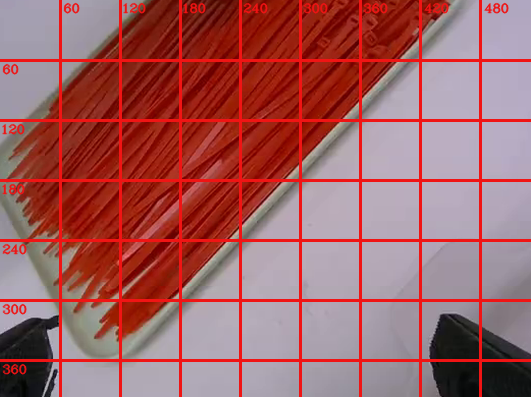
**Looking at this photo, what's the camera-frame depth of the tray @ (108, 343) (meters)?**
roughly 0.269 m

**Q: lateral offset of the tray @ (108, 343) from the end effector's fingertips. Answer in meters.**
left 0.091 m

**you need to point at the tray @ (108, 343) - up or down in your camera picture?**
down

